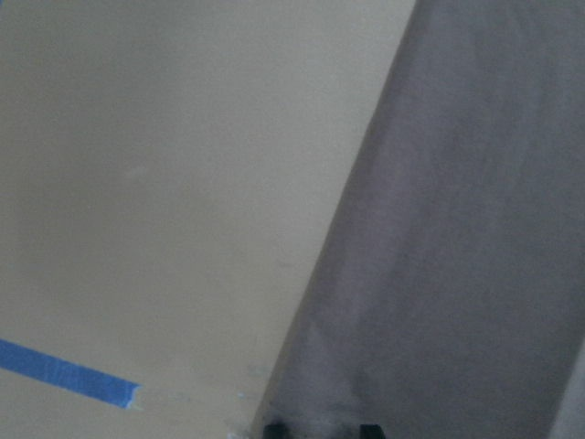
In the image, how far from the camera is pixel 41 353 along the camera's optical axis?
0.500 feet

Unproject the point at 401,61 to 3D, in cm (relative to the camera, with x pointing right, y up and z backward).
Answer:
(3.9, 5.8, -15.4)

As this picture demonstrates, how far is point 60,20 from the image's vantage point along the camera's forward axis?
0.15 m

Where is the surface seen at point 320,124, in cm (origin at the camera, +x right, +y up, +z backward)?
(1.0, 3.5, -15.3)

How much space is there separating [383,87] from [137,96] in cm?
8.8

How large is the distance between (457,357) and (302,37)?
0.13 meters

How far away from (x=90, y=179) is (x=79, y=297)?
42mm

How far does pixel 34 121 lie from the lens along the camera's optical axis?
0.486ft

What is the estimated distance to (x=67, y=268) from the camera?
0.15 m

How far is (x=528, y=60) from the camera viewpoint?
0.16 m

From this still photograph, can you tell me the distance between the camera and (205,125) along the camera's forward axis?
0.496 ft

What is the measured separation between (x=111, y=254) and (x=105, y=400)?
0.05 m

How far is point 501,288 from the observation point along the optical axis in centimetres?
15.9

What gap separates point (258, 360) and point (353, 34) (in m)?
0.12

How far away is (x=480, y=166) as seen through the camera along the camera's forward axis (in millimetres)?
157

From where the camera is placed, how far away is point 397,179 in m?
0.15

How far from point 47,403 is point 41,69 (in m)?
0.12

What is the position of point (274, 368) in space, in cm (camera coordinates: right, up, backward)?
(-0.7, -5.4, -15.6)
